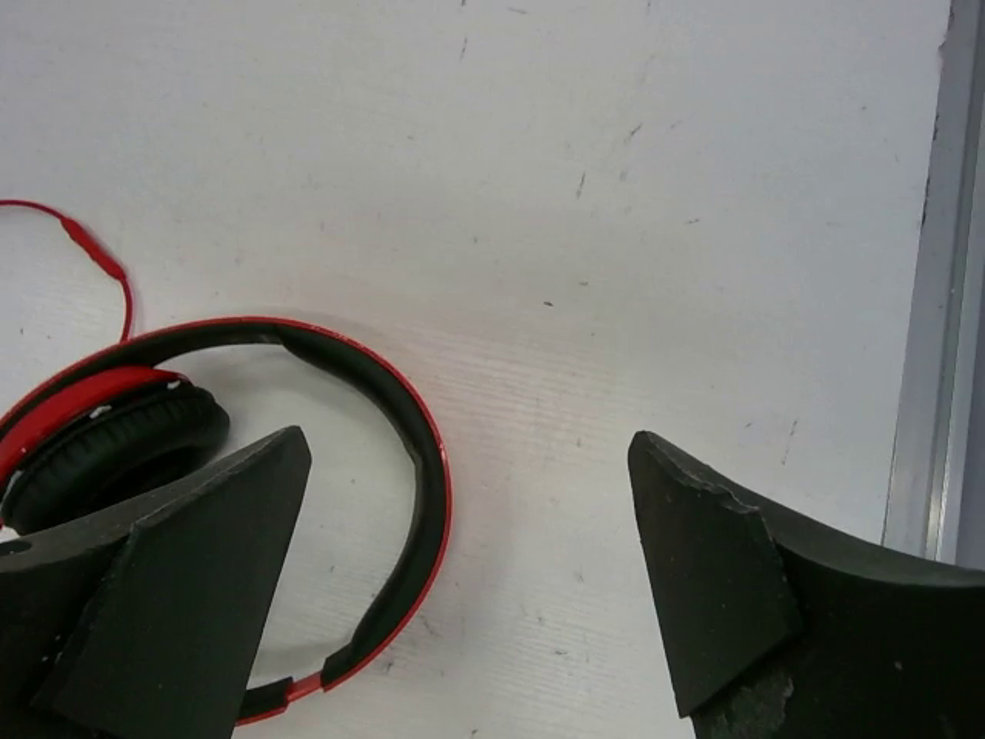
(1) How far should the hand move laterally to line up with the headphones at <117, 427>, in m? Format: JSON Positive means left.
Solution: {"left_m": 0.141}
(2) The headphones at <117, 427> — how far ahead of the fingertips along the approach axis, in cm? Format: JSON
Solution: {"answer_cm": 5.1}
